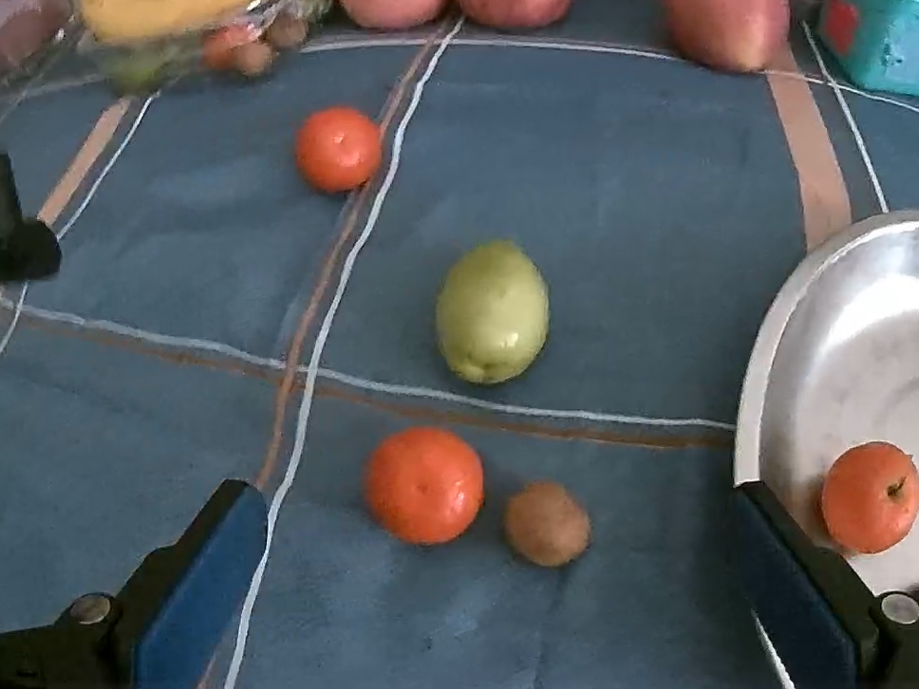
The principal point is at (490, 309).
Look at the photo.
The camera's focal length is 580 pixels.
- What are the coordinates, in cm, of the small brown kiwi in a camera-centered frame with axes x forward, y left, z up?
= (15.7, -1.6, -5.6)
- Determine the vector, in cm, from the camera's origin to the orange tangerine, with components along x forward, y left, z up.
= (15.9, 1.8, -4.6)
